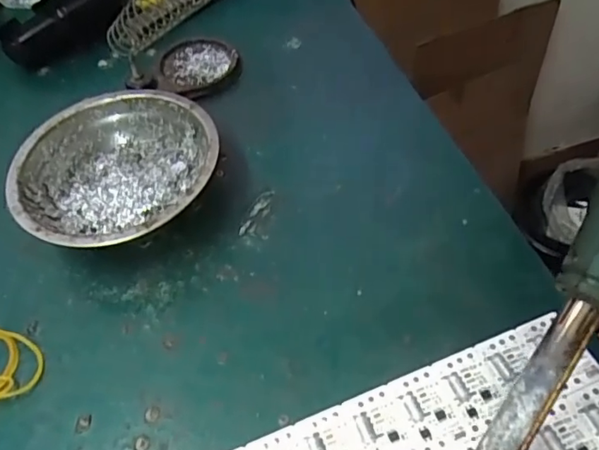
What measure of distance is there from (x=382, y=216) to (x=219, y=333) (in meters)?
0.127

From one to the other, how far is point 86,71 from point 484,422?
1.296 ft

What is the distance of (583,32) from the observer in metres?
0.902

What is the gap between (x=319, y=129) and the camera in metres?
0.386

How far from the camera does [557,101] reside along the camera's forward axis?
100.9 centimetres

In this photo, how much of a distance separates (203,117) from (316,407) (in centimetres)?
19.2

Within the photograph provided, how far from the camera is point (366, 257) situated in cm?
32.0

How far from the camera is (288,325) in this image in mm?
296

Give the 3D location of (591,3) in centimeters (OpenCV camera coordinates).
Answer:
(47.3, -35.8, 85.4)

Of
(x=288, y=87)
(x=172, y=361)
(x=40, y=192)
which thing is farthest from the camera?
(x=288, y=87)

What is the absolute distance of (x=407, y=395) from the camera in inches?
10.41

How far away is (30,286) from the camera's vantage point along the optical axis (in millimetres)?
320

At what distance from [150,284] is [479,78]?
28.18 inches

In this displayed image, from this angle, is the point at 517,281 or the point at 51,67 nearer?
the point at 517,281

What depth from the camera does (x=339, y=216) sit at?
34.1cm

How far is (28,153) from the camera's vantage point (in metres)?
0.336

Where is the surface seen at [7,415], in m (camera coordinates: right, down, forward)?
(-0.152, 0.099, 0.275)

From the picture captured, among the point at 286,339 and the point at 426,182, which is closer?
the point at 286,339

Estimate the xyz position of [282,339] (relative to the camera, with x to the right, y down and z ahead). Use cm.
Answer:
(-0.9, 6.3, 29.0)

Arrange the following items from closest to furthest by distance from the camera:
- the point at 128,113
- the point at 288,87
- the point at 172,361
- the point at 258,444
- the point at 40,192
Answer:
the point at 258,444 → the point at 172,361 → the point at 40,192 → the point at 128,113 → the point at 288,87

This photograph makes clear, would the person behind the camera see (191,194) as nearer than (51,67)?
Yes

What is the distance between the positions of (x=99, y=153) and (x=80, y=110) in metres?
0.031

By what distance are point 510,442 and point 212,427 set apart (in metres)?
0.140
